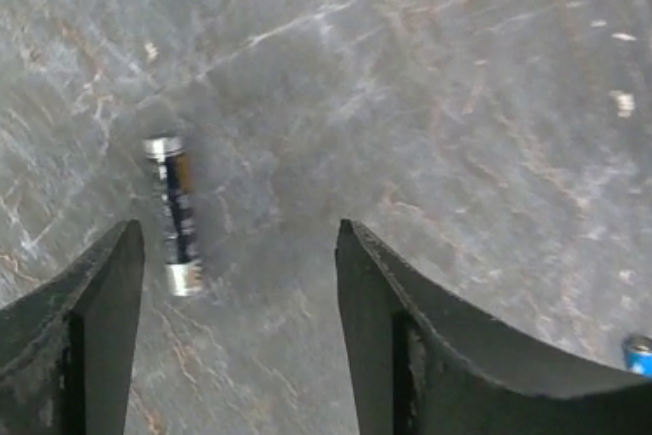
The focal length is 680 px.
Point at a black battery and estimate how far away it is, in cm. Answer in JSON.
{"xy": [167, 155], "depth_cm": 17.3}
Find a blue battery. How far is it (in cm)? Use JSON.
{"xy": [642, 352], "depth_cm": 25.1}
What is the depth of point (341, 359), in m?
0.209
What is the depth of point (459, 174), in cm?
21.2
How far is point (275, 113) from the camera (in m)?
0.185
